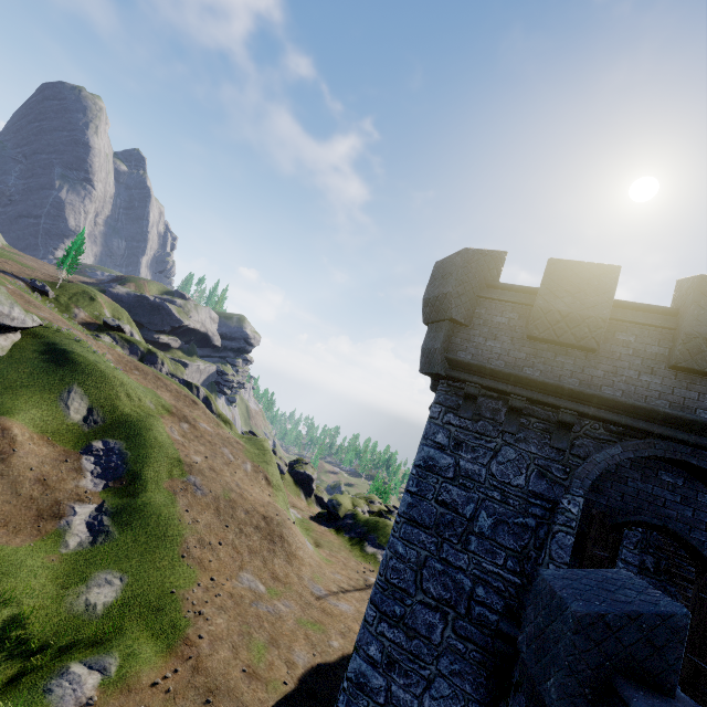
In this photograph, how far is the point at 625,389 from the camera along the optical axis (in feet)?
23.2

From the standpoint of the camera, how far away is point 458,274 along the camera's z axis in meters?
8.56

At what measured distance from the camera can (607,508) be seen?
26.1 ft

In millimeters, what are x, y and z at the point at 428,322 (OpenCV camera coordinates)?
(1999, -844, 9477)

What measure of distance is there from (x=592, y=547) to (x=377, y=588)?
4817 millimetres

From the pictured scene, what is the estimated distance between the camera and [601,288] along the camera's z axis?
7.28 metres

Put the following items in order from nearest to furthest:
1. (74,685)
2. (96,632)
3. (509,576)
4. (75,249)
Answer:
(509,576)
(74,685)
(96,632)
(75,249)

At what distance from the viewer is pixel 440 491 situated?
8312 mm

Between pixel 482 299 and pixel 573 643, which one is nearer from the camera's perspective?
pixel 573 643

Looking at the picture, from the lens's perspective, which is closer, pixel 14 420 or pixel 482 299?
pixel 482 299

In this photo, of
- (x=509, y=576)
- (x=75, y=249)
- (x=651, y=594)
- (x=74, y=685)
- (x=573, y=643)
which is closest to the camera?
(x=573, y=643)

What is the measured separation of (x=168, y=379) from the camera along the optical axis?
47125 mm

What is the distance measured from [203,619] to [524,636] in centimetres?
1852

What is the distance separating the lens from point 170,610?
17.9 metres

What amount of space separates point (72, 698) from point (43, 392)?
80.8 feet

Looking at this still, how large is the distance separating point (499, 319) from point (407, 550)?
584 centimetres

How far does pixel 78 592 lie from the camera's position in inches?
693

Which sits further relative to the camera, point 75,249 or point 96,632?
point 75,249

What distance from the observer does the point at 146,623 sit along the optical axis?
16547 mm

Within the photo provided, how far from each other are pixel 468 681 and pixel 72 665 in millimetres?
16467

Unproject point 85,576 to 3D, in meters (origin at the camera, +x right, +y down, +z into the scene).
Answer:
(-14.06, 11.68, 18.55)

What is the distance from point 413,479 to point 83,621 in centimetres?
1850

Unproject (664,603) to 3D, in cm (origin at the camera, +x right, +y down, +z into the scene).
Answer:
(393, 316, 447)
